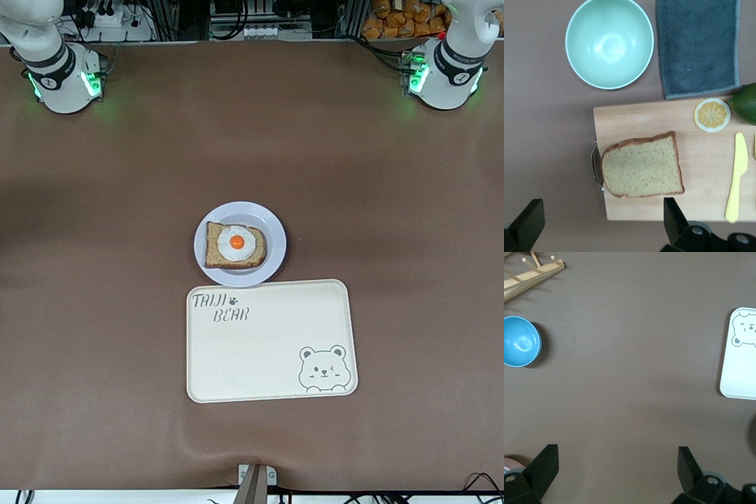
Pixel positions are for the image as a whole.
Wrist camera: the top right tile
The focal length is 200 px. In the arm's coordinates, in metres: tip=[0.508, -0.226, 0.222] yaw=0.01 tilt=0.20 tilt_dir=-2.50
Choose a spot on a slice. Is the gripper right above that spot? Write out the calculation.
Slice: at (642, 164)
Spot straight below the gripper: (629, 131)
Offset right in the image: about 0.026 m
Offset up in the image: about -0.056 m
Image right, in the arm's axes = (cos(yaw), sin(yaw)) = (cos(0.01), sin(0.01)) = (1.000, 0.010)
Image up, in the arm's axes = (-sin(yaw), cos(yaw)) = (-0.010, 1.000)
Move = offset right * image right + offset up * image up = 0.026 * (1.000, 0.010) + (-0.056) * (-0.010, 1.000) = (0.027, -0.056) m
New position = tip + move = (0.508, -0.226) + (0.027, -0.056) = (0.535, -0.282) m
Length of the move = sqrt(0.027^2 + (-0.056)^2) = 0.062 m
Lined up (within 0.02 m)? 0.062 >= 0.02, so no
